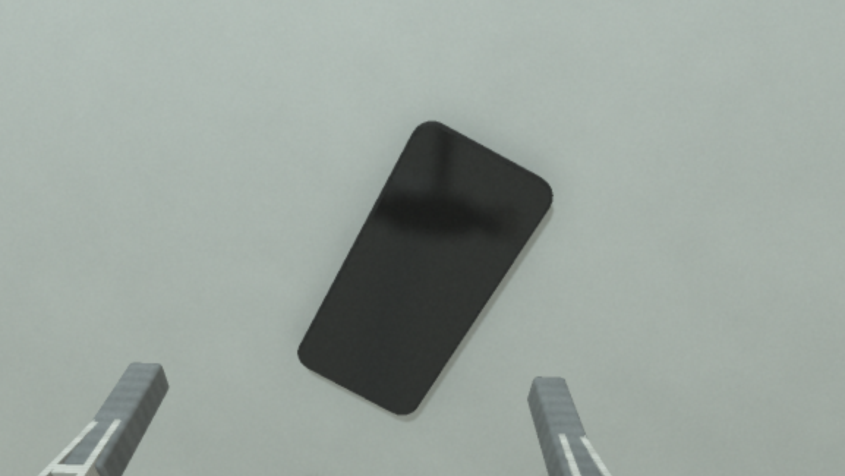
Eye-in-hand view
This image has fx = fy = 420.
(1) How much further along its pointing direction must the tool tip go to reach the level of the phone at (x=423, y=267) (cm)? Digits only.
Solution: 7.6
(2) What's the fingertip-to-target distance if the target is pixel (x=784, y=141) (cm)? Digits only.
Solution: 19.7
(3) Give me the side offset to the phone at (x=423, y=267), measured from the fingertips. Report lengths in cm. Digits only. Use signs: + is right.
Solution: +2.5
